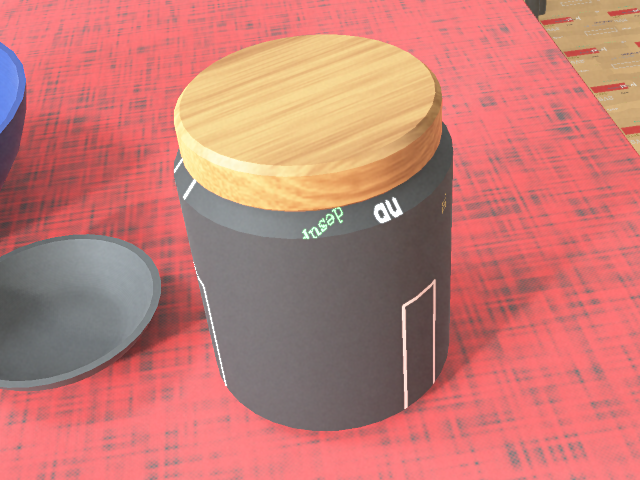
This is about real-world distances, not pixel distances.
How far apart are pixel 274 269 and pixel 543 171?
19.6 cm

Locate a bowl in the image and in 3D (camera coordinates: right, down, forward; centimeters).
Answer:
[71,308], at (-9.8, 2.7, 34.3)

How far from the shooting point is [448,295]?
287 millimetres

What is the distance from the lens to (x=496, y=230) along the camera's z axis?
365mm

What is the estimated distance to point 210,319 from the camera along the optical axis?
283 mm

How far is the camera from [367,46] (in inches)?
10.68

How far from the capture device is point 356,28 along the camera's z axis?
0.52 m

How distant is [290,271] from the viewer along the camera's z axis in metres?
0.24

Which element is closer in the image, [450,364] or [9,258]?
[450,364]

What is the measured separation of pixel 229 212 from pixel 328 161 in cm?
3.4

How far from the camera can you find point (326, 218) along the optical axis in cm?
23.2

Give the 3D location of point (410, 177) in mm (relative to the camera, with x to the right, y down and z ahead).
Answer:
(25, -17, 238)

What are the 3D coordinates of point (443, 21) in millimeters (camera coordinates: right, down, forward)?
(74, -131, 520)

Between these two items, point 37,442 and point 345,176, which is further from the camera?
point 37,442

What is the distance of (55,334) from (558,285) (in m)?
0.20

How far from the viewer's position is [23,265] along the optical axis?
0.35m

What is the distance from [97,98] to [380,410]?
28.0cm

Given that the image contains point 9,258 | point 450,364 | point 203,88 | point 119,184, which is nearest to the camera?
point 203,88
